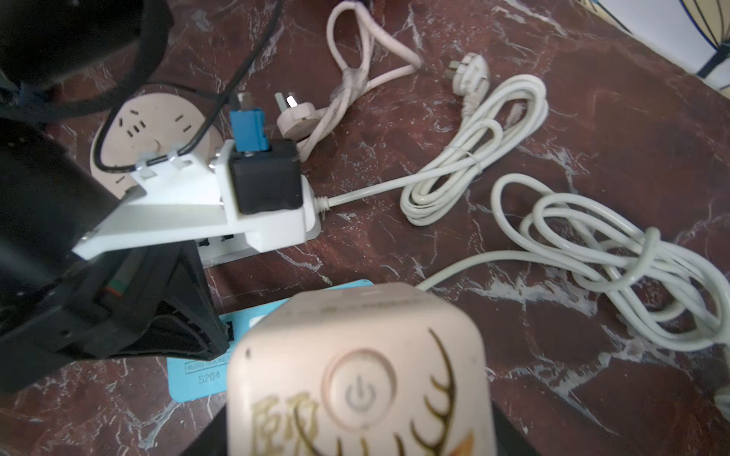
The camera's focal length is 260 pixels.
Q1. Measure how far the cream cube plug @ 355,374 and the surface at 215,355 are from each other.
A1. 6.5 inches

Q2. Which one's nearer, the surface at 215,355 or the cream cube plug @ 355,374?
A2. the cream cube plug @ 355,374

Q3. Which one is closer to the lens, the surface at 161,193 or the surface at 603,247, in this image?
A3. the surface at 161,193

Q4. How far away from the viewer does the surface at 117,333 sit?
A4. 3.8 inches

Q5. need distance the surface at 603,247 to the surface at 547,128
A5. 4.6 inches

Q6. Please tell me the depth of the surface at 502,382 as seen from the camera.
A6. 8.3 inches

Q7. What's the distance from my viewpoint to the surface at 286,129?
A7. 8.7 inches

